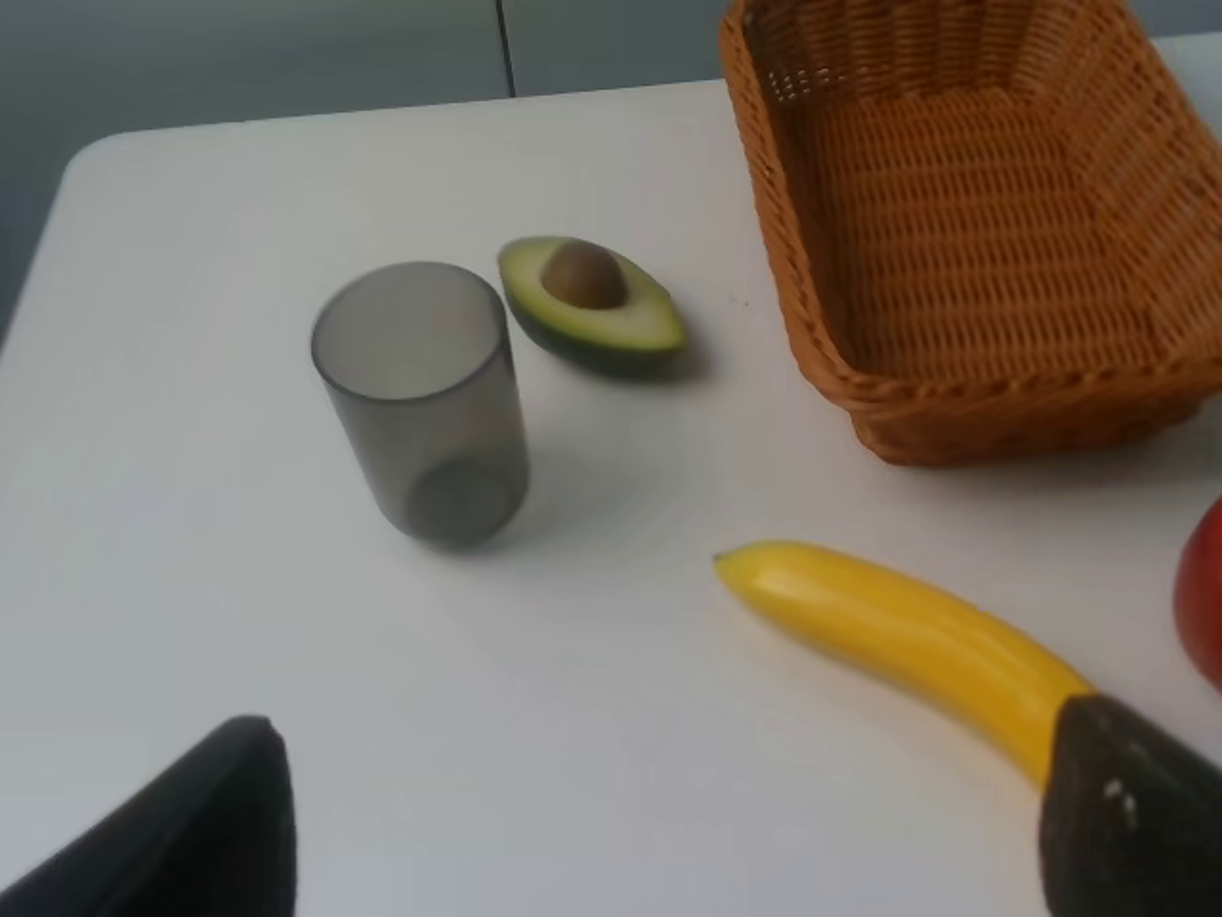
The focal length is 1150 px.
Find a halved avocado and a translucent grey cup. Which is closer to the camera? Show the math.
Halved avocado: pixel (589, 304), depth ≈ 49.8 cm
Translucent grey cup: pixel (422, 402), depth ≈ 38.6 cm
Compare the depths: 38.6 < 49.8
Answer: translucent grey cup
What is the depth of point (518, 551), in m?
0.462
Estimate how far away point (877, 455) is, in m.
0.474
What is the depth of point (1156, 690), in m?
0.413
